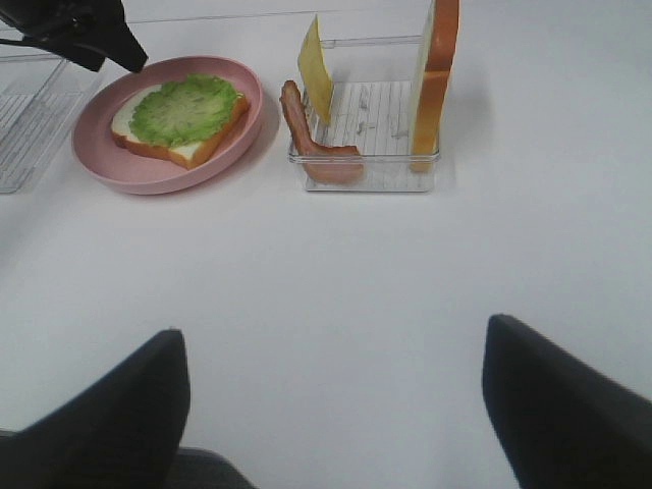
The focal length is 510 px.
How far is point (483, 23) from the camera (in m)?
0.631
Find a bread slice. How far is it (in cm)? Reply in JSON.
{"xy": [191, 155], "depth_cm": 50.2}
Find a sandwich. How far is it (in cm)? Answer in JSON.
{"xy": [175, 121], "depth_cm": 53.0}
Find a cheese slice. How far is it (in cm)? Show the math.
Pixel: (316, 76)
Edges: (306, 34), (326, 124)
Size in the image = sqrt((326 - 306)^2 + (124 - 34)^2) = 92 px
Actual size ≈ 9.0 cm
Depth = focal length * actual size / size in the image = 510 * 9.0 / 92 = 49.9 cm
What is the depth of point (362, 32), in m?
0.654
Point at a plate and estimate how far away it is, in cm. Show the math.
Pixel: (125, 172)
Edges: (82, 163), (261, 87)
Size in the image = sqrt((261 - 82)^2 + (163 - 87)^2) = 194 px
Actual size ≈ 19.9 cm
Depth = focal length * actual size / size in the image = 510 * 19.9 / 194 = 52.3 cm
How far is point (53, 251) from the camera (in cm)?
47.6
